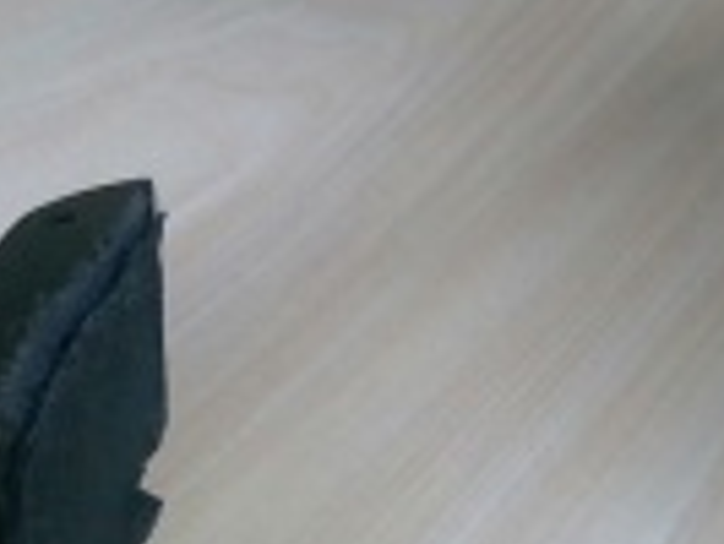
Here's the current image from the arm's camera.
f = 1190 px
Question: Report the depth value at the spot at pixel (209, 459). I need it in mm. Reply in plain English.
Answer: From the viewpoint of this photo, the spot at pixel (209, 459) is 226 mm away.

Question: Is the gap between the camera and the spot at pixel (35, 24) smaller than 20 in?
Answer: Yes.

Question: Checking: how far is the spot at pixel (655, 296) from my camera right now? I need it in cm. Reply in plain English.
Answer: The distance from the camera to the spot at pixel (655, 296) is 29.0 cm.

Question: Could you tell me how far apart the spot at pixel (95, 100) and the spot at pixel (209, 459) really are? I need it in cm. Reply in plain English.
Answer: From the spot at pixel (95, 100) to the spot at pixel (209, 459) it is 8.0 cm.

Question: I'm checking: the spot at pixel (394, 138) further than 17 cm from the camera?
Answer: Yes.

